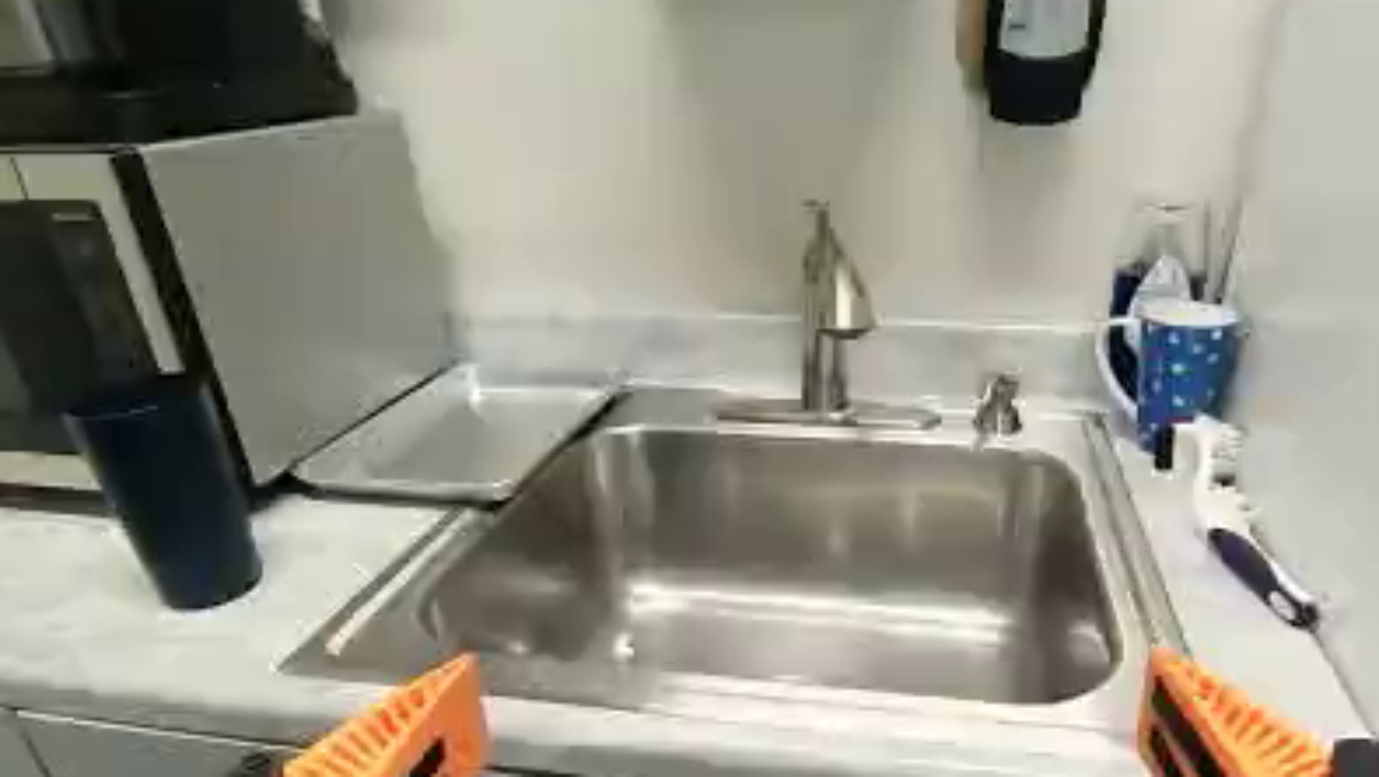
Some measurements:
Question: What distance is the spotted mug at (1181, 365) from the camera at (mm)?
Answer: 785

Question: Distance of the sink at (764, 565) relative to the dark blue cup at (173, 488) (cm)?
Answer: 55.6

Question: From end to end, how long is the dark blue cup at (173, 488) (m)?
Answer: 0.167

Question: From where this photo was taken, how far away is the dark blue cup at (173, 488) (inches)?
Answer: 23.0

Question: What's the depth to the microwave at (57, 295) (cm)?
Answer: 64.2

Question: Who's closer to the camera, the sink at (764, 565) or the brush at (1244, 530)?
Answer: brush

